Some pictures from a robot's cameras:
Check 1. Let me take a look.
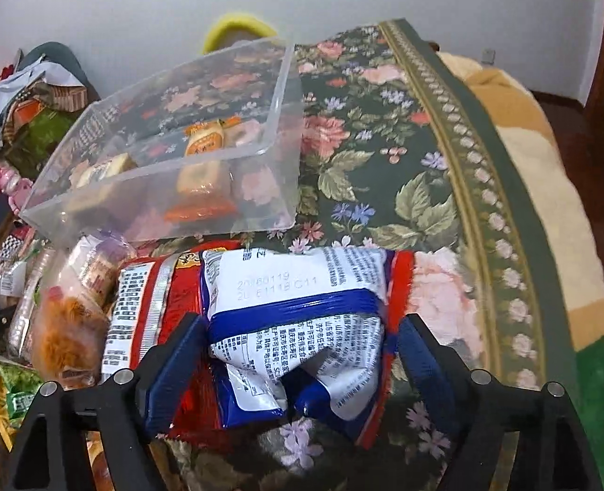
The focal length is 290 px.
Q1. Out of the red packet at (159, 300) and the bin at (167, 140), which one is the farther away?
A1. When the red packet at (159, 300) and the bin at (167, 140) are compared by camera distance, the farther is the bin.

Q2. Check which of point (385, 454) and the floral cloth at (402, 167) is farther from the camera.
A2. Between point (385, 454) and the floral cloth at (402, 167), the greater distance from the camera belongs to the floral cloth at (402, 167).

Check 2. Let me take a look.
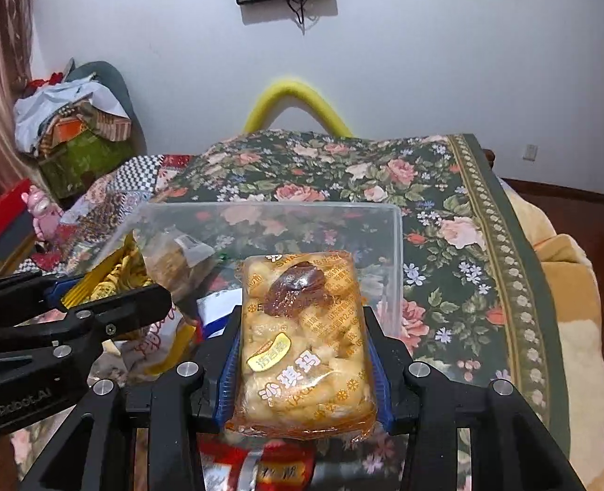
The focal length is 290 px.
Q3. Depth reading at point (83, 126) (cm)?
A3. Measured from the camera, point (83, 126) is 106.7 cm away.

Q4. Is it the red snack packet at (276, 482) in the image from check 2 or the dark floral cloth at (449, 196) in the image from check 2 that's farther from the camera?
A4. Checking the red snack packet at (276, 482) in the image from check 2 against the dark floral cloth at (449, 196) in the image from check 2, the farther from the camera turns out to be the dark floral cloth.

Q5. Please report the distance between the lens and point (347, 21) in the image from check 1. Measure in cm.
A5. Relative to the camera, point (347, 21) in the image from check 1 sits at a depth of 101.6 cm.

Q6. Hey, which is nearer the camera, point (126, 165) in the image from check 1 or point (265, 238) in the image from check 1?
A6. The nearer to the camera, of point (126, 165) in the image from check 1 and point (265, 238) in the image from check 1, is point (265, 238) in the image from check 1.

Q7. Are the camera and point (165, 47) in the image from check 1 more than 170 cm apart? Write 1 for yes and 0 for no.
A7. 0

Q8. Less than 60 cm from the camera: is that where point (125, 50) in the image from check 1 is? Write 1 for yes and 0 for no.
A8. 0

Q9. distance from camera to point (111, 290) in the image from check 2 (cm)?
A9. The estimated depth of point (111, 290) in the image from check 2 from the camera is 12.4 cm.

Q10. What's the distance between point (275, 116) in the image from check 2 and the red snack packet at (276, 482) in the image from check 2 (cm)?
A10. A straight line from point (275, 116) in the image from check 2 to the red snack packet at (276, 482) in the image from check 2 would be 138.9 cm long.

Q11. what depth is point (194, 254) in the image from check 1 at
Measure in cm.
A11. The depth at point (194, 254) in the image from check 1 is 15.0 cm.

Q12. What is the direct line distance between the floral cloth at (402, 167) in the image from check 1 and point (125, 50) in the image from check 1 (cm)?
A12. The 3D distance between the floral cloth at (402, 167) in the image from check 1 and point (125, 50) in the image from check 1 comes to 159.7 cm.

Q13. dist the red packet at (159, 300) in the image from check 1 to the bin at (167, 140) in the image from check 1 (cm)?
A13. Taking depth into account, the red packet at (159, 300) in the image from check 1 and the bin at (167, 140) in the image from check 1 are 21.5 cm apart.

